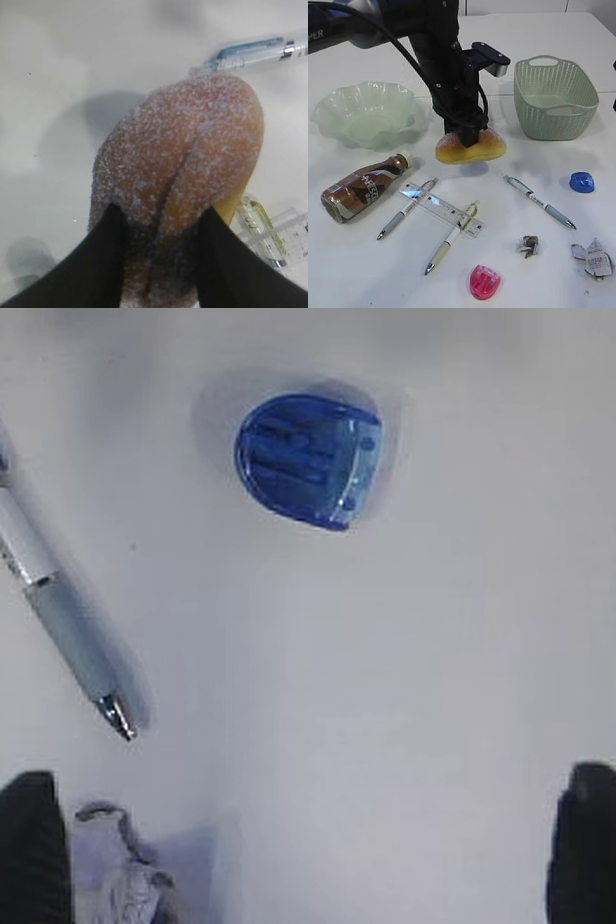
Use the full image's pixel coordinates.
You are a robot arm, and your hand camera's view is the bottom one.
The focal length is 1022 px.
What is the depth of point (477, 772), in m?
0.319
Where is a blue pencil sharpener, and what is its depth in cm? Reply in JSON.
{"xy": [312, 461], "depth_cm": 29.7}
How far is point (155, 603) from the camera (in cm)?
31.7
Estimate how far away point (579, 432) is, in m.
0.307
